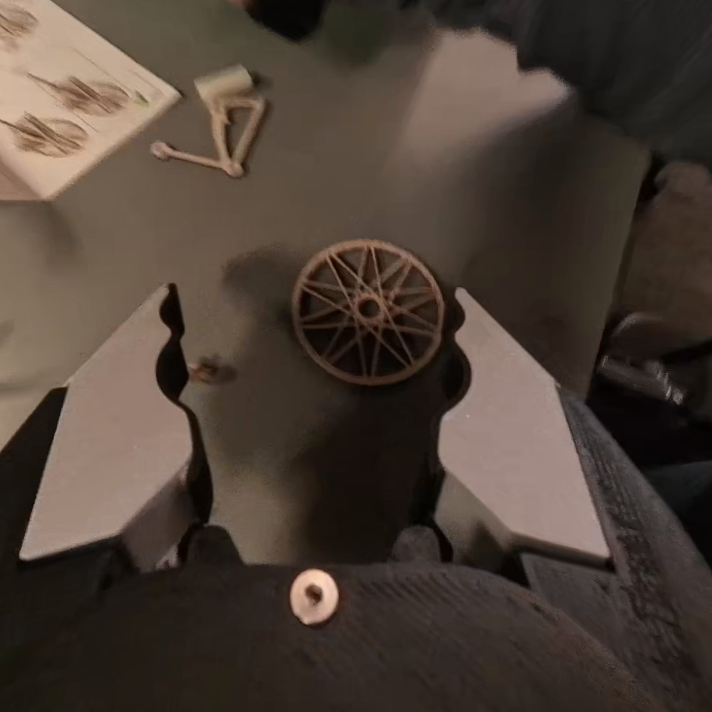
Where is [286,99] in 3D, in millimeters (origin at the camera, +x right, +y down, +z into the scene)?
(-38, -139, 200)

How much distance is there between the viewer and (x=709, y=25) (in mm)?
145

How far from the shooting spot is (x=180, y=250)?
0.17 m

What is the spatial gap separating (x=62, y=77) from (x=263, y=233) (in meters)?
0.14

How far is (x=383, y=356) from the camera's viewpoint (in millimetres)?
171

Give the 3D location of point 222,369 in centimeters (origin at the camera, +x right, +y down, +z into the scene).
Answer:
(-5.7, 0.5, 16.1)

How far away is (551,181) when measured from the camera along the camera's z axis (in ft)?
0.67

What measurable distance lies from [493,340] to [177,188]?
0.16m

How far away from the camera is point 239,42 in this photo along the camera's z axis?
0.21 metres

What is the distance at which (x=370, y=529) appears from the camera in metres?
0.15

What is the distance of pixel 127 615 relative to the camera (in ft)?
0.16

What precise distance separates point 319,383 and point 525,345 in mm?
91

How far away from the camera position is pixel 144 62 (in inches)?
7.68

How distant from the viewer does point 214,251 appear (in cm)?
17.3

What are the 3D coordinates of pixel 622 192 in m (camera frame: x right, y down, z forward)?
(0.131, -0.084, 0.208)

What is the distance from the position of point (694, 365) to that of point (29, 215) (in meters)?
1.19

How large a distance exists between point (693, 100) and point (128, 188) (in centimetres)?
24.9

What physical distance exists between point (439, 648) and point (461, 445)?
0.04 metres
